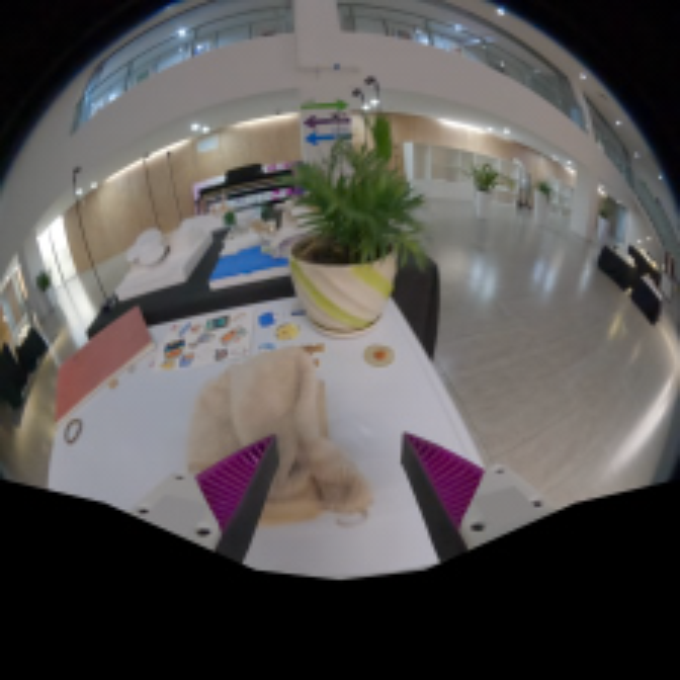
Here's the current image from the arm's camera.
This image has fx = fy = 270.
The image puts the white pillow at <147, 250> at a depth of 76.1cm.
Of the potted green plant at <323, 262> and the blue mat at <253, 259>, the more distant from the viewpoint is the blue mat.
